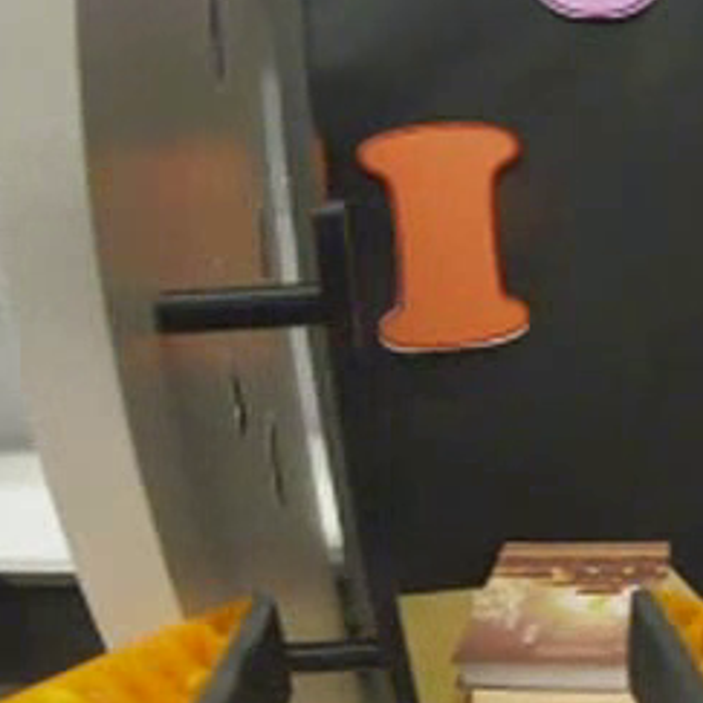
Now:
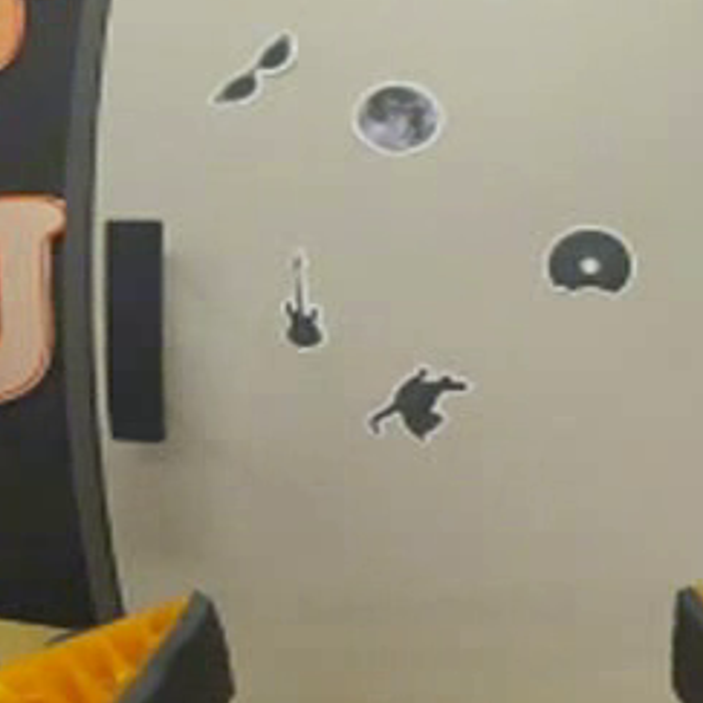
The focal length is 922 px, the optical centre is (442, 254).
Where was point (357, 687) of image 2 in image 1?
out of view
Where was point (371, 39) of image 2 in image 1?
out of view
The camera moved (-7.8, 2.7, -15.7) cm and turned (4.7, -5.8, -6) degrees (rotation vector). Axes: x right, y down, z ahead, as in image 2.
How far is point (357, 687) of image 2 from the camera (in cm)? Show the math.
In image 1: out of view, so can't triangulate
Estimated depth ≈ 44.6 cm
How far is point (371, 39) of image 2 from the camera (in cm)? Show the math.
In image 1: out of view, so can't triangulate
Estimated depth ≈ 46.1 cm
